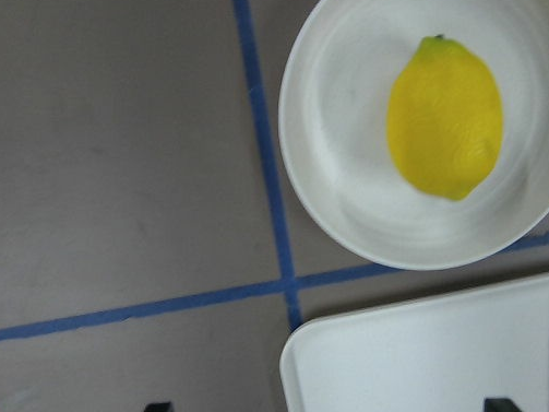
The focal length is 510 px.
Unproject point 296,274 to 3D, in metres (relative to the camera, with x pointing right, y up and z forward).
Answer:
(0.015, -0.049, 0.358)

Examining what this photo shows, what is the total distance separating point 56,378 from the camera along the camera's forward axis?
37.0 cm

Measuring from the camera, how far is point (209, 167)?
13.34 inches

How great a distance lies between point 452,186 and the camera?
28.0cm

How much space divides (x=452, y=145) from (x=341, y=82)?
0.089m

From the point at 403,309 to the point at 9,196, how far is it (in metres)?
0.282

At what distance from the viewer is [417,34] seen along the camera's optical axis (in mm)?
320

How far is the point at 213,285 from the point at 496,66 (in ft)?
0.781

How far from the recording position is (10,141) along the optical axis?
331 millimetres

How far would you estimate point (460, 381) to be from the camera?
37.8 centimetres

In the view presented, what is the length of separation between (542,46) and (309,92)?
0.490ft

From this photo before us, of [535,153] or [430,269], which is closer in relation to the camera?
[535,153]

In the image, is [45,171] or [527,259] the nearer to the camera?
[45,171]

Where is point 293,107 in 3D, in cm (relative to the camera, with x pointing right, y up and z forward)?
(1.1, 6.0, 31.5)

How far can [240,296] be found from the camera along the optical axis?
0.360 meters

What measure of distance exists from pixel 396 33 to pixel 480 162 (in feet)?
0.339

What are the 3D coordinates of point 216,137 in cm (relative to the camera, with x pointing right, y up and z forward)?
(-3.8, 4.5, 33.4)

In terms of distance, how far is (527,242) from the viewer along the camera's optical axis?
14.03 inches

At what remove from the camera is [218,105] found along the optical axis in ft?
1.082

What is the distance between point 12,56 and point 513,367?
408mm

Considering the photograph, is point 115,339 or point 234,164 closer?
point 234,164
